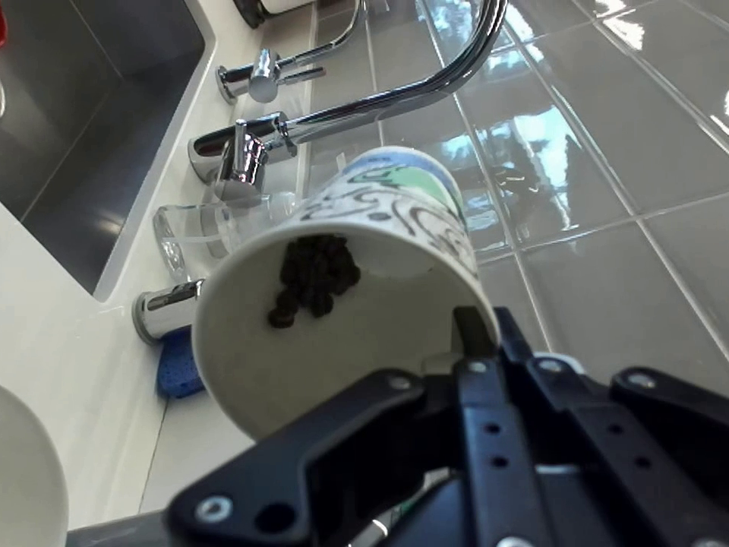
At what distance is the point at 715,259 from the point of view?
1.342ft

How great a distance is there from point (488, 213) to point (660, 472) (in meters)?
0.452

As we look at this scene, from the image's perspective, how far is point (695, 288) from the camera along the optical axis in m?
0.396

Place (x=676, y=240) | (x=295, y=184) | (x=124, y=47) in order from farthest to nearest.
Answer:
(x=124, y=47) > (x=295, y=184) > (x=676, y=240)

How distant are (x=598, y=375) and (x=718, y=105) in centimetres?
34.2

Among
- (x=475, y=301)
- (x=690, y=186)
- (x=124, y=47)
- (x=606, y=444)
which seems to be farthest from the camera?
(x=124, y=47)

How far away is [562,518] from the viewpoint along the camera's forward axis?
0.273 ft

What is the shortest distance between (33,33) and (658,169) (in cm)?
73.0

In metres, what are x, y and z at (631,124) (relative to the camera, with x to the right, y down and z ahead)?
(0.269, -0.150, 0.554)

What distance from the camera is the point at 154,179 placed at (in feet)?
1.810

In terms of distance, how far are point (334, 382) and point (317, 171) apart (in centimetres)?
48.7

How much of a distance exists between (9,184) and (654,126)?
655mm

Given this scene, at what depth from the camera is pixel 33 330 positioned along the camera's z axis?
1.136 ft

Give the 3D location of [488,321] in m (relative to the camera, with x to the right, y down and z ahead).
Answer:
(0.033, 0.013, 0.145)

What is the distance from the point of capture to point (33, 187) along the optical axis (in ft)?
2.030

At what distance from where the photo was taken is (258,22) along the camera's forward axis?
1006mm

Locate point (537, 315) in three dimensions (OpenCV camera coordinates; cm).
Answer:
(13.2, 3.2, 42.0)

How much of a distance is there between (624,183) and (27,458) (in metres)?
0.484

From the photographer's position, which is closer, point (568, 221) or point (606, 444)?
point (606, 444)

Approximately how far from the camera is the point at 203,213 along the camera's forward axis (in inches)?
20.98

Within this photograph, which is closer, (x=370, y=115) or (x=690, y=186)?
(x=690, y=186)

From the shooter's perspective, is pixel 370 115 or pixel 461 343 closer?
pixel 461 343

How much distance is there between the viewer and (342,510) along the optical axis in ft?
0.345
